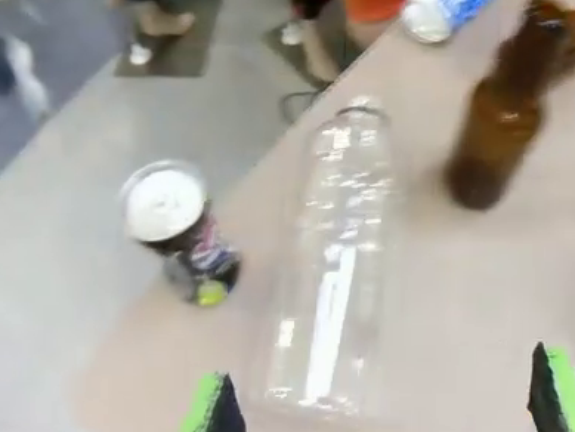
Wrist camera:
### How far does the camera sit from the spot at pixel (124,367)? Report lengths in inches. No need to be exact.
15

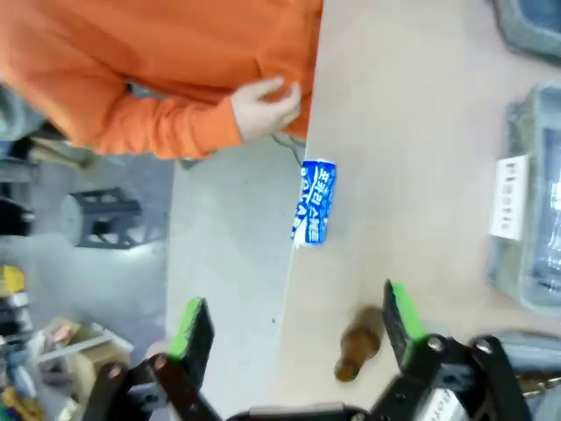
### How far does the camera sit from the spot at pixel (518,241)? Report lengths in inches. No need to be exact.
12

